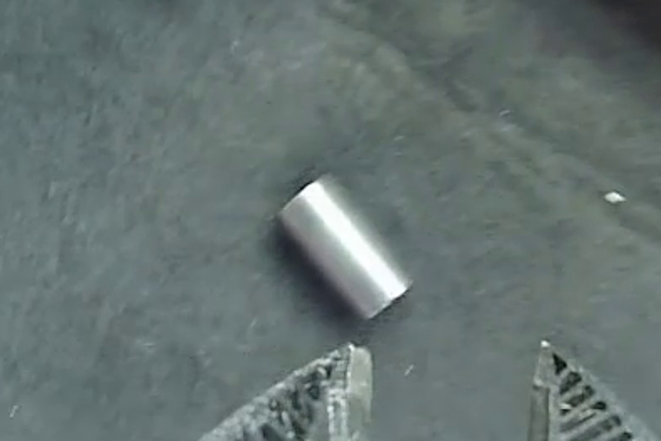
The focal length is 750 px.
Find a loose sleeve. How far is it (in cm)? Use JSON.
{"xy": [344, 249], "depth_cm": 19.1}
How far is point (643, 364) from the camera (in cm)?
20.3
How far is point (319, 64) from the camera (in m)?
0.198
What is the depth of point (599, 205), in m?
0.201
